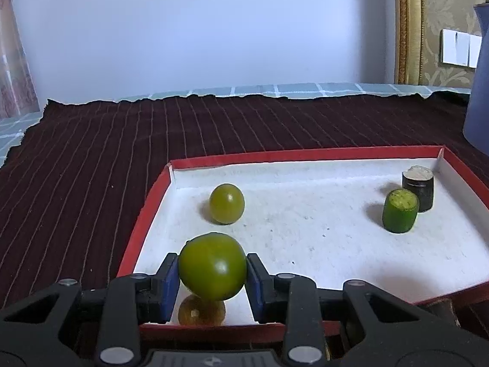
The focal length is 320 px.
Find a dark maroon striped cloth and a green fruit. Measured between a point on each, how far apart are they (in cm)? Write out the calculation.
Dark maroon striped cloth: at (86, 173), depth: about 39.6 cm
Green fruit: at (212, 266), depth: about 13.0 cm
Offset across the image: about 17.0 cm
Depth offset = 39.6 - 13.0 = 26.6 cm
Distance = sqrt(offset across the image^2 + depth offset^2) = sqrt(17.0^2 + 26.6^2) = 31.6 cm
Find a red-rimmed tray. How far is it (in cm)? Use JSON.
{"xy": [309, 155], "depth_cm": 31.2}
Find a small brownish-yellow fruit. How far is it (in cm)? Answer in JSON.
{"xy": [201, 311], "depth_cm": 18.1}
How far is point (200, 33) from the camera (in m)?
0.837
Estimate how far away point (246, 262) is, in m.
0.137
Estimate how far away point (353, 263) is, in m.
0.225
